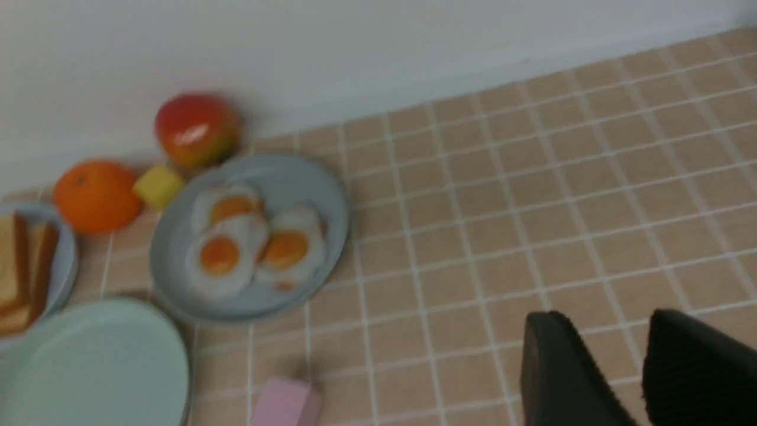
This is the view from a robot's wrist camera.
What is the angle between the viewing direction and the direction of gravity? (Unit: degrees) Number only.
36
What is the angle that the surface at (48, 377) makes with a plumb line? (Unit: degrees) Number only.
80
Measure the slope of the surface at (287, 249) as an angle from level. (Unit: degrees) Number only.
1
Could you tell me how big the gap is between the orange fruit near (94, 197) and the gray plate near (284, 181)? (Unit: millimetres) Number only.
33
